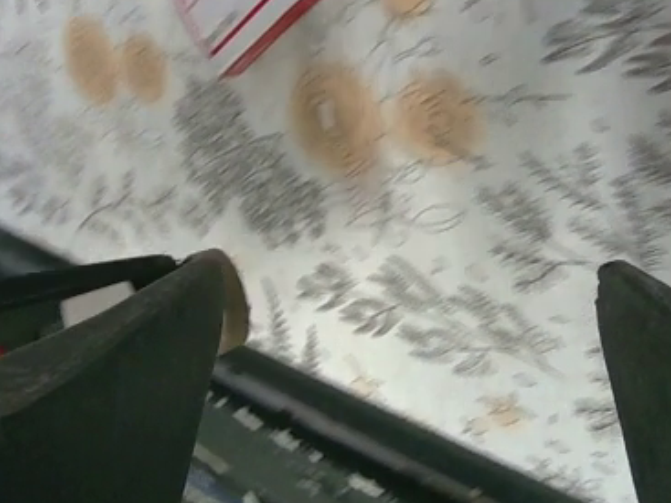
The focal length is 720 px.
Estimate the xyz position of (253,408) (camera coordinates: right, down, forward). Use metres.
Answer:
(-0.037, 0.072, 0.344)

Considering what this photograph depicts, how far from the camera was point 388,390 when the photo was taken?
0.269 metres

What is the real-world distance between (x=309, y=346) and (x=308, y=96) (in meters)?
0.103

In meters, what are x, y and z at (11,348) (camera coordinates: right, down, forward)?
(-0.086, 0.025, 0.204)

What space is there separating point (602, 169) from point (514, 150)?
0.085 feet

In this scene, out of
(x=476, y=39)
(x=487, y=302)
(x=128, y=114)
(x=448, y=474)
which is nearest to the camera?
(x=476, y=39)

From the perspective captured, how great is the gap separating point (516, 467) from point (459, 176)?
10.1cm

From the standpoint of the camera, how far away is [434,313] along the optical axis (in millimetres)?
238

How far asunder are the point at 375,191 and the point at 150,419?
14.0 centimetres

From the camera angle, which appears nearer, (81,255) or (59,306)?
(59,306)

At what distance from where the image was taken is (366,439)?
0.307 m

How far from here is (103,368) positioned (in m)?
0.095

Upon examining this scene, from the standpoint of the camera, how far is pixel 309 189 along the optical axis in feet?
0.845

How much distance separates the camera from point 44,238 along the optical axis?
42.5 centimetres

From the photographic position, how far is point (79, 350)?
0.323ft

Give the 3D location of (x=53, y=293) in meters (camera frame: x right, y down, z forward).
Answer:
(-0.068, 0.010, 0.182)

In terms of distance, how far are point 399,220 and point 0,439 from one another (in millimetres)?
172

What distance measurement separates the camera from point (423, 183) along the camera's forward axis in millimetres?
221

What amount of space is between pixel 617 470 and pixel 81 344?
170 millimetres

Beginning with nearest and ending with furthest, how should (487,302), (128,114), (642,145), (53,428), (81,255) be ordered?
(53,428)
(642,145)
(487,302)
(128,114)
(81,255)

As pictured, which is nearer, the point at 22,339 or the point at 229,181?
the point at 22,339

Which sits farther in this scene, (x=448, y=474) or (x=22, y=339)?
(x=448, y=474)

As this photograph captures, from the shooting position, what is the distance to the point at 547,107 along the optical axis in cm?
18.3
